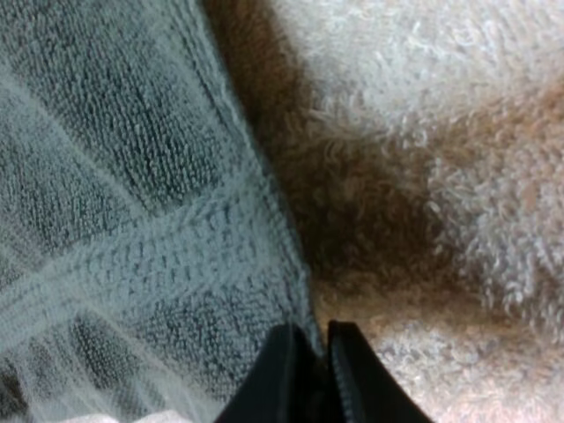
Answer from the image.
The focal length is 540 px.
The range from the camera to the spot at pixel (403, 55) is 11.7 cm.
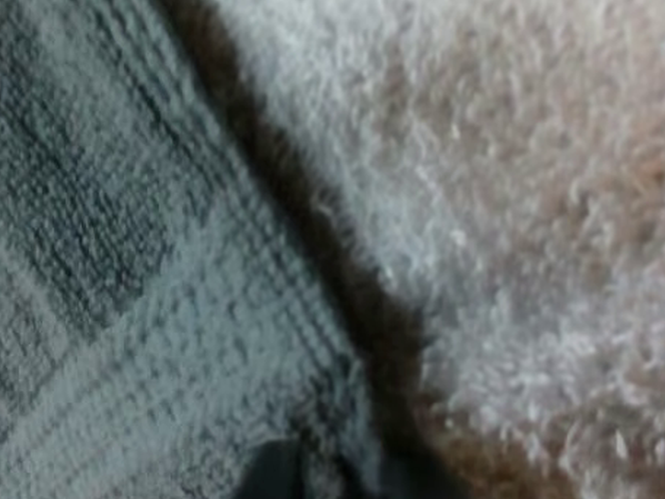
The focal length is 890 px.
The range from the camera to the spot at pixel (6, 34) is 13.7 cm.
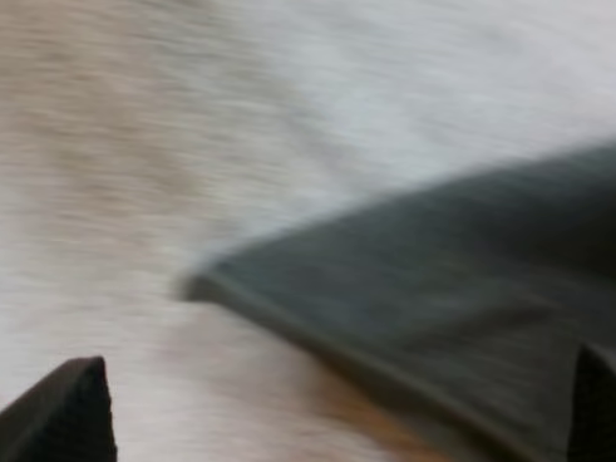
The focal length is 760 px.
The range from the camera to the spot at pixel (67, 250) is 28.0 cm.
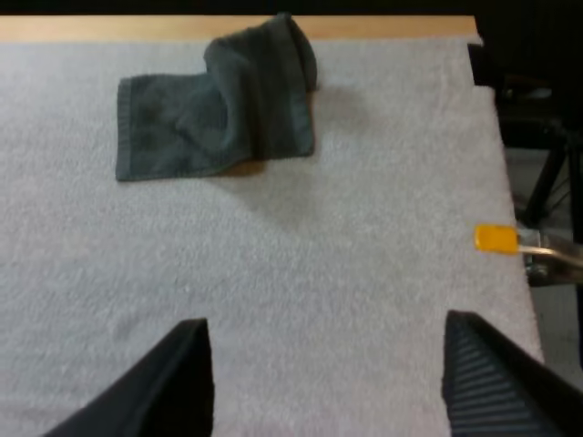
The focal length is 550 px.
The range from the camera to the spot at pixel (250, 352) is 44.2 cm.
